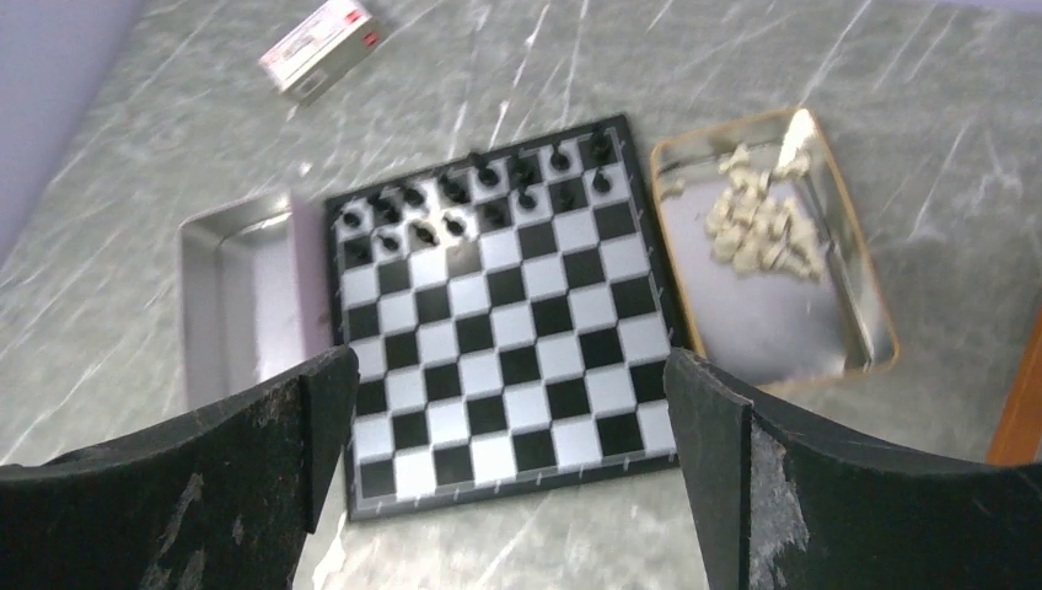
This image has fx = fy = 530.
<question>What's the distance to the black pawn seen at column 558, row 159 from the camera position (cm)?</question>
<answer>43.9 cm.</answer>
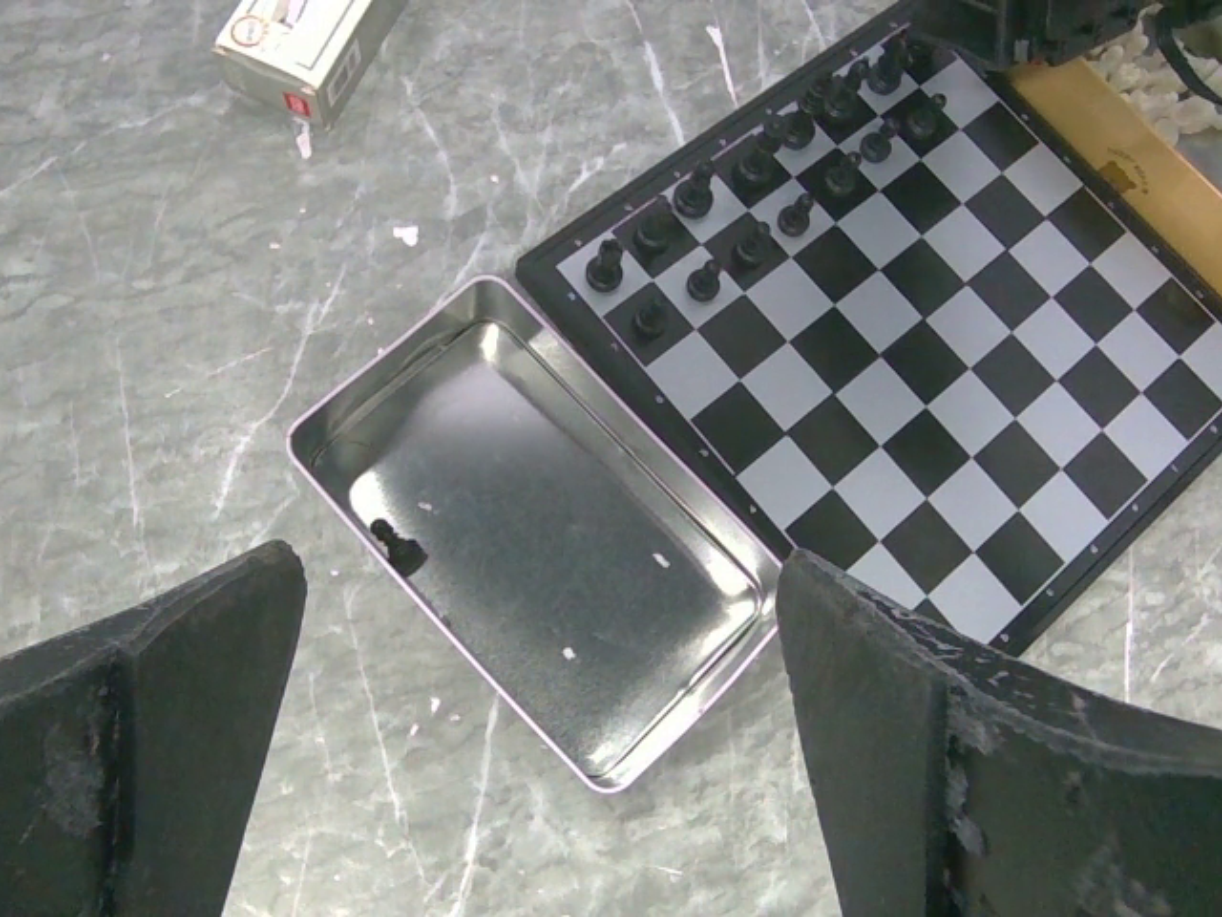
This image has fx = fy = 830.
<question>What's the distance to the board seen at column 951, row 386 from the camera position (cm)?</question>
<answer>39.3 cm.</answer>
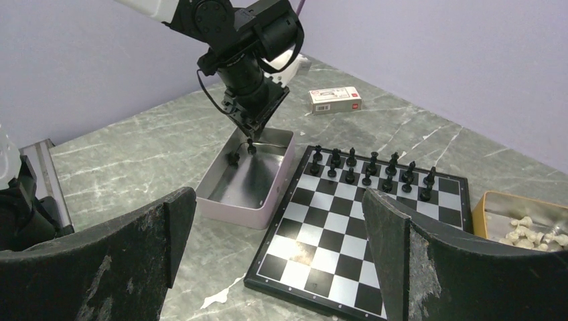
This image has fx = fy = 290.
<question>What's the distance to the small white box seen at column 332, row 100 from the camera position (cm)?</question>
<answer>64.6 cm.</answer>
